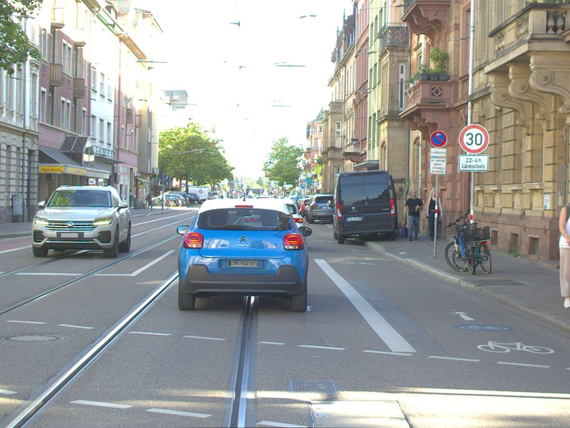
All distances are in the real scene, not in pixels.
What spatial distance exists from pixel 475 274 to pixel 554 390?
13.9m

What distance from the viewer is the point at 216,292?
1515cm

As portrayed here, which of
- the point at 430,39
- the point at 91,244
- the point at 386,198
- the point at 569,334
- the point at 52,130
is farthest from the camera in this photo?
the point at 52,130

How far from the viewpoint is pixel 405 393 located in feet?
31.9

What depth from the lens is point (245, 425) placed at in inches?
330

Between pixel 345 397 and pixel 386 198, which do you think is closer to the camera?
pixel 345 397

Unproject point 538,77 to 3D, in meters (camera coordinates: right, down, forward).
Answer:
(5.60, -2.99, 27.10)

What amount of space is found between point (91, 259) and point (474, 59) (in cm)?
1816

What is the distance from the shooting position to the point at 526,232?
31.2m

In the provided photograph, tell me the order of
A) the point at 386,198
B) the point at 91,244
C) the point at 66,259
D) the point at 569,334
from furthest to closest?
the point at 386,198, the point at 91,244, the point at 66,259, the point at 569,334

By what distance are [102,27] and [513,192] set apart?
5041 centimetres

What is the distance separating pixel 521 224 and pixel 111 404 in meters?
24.3

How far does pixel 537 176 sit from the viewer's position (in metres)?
29.6

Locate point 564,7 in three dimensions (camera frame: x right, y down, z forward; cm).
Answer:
(569, -417, 2490)

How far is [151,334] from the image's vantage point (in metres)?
13.3

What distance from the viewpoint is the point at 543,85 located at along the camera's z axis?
82.3 feet

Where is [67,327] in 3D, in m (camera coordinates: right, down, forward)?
(-2.42, 1.25, 13.57)

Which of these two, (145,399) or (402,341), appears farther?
(402,341)

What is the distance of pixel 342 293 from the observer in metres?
19.5

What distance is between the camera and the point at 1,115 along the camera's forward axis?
161 ft

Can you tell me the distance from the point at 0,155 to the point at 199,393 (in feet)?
141

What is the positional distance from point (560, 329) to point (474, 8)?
27.0 metres

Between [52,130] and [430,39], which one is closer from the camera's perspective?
[430,39]
